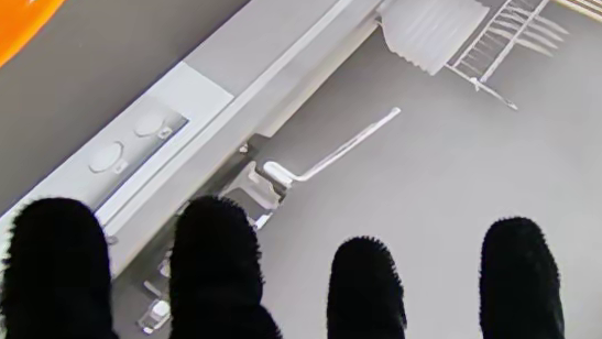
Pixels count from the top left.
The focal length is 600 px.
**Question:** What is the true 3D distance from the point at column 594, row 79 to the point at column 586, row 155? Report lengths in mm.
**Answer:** 88 mm.

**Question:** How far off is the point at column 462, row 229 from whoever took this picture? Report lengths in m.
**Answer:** 0.479 m.

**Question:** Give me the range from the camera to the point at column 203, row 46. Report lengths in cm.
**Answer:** 54.8 cm.

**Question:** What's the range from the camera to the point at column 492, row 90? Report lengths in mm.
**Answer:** 542 mm.

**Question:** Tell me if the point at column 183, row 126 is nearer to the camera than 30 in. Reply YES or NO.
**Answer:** YES.

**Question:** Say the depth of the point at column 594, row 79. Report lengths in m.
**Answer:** 0.557 m.

